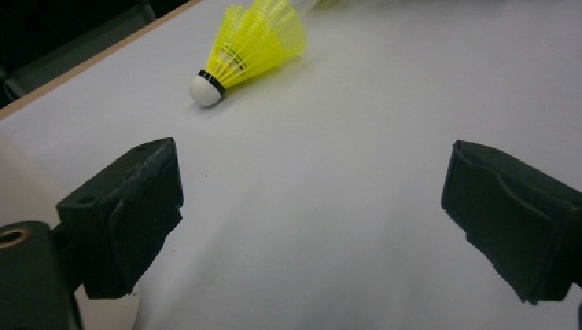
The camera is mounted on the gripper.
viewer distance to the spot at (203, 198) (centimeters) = 18.5
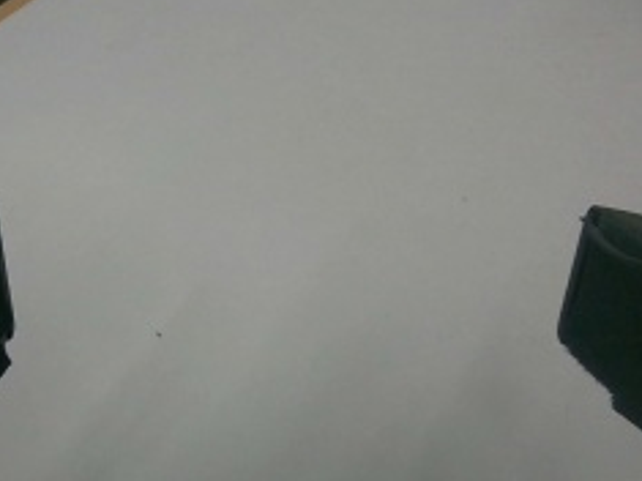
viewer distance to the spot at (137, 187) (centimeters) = 22.1
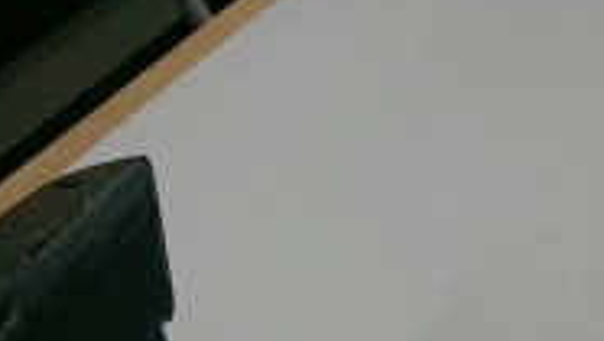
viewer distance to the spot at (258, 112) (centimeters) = 38.5
